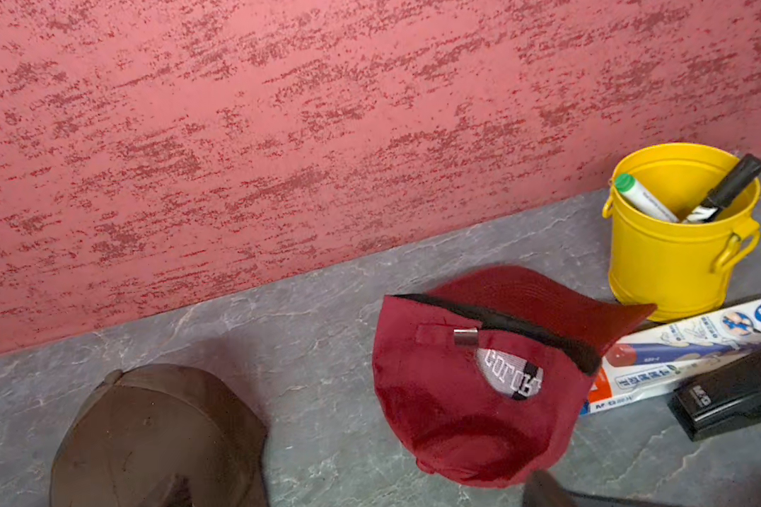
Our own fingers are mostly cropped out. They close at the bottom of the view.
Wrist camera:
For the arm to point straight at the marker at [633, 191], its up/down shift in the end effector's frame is 2 inches down.
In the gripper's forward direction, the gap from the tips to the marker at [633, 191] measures 12 inches.
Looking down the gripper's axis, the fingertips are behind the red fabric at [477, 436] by 8 inches.
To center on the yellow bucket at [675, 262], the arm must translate right.
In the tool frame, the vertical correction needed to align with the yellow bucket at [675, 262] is 4 inches down.
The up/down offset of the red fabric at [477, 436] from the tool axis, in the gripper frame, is 8 inches down.
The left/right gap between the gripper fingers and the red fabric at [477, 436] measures 4 inches right.
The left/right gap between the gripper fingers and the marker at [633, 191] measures 9 inches right.
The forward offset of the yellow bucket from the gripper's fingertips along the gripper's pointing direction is 10 inches.
